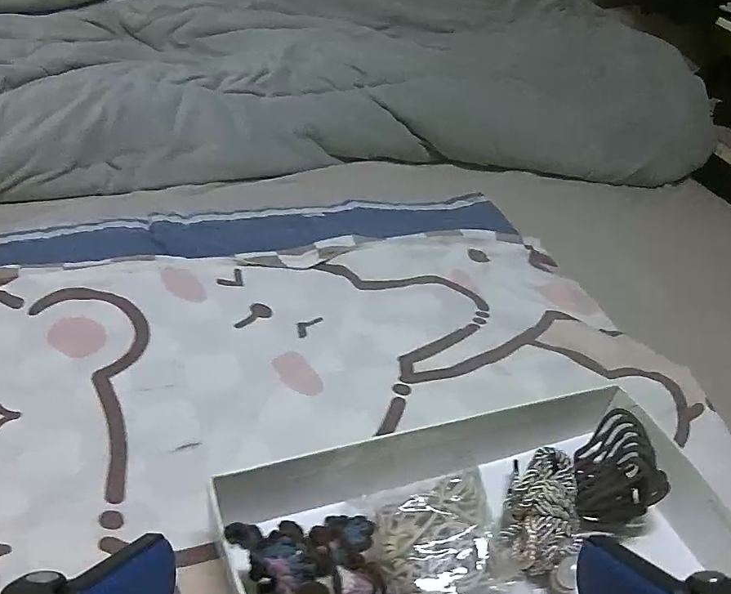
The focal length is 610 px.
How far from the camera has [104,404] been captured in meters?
0.38

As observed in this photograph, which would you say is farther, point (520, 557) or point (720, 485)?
point (720, 485)

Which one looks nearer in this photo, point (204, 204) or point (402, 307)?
point (402, 307)

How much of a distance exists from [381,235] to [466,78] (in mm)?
399

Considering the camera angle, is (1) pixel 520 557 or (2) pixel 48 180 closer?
(1) pixel 520 557

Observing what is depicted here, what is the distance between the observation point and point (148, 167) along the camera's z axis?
2.141ft

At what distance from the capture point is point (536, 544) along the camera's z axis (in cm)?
32.3

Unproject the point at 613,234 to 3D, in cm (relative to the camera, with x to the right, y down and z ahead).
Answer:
(34.9, -9.8, 81.4)

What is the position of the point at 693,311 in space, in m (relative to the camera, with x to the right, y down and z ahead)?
(0.414, 0.006, 0.694)

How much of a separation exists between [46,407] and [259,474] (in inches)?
6.51

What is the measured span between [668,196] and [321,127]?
66.9 cm

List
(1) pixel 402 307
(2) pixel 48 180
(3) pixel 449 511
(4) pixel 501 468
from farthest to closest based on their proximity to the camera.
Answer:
1. (2) pixel 48 180
2. (1) pixel 402 307
3. (4) pixel 501 468
4. (3) pixel 449 511

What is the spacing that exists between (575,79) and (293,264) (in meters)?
0.73

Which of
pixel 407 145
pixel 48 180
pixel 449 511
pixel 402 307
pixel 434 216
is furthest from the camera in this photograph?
pixel 407 145

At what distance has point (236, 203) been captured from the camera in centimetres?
65.9

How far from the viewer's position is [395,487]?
0.37 metres

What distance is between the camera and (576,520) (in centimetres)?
34.3

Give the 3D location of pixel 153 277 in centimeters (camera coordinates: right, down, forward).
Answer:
(-17.6, -2.0, 48.9)

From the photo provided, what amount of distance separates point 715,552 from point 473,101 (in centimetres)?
69.1

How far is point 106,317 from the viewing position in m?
0.44

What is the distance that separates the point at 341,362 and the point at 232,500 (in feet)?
0.58

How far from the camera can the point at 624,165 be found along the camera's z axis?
0.98m

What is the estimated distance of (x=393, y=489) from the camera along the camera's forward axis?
365 millimetres
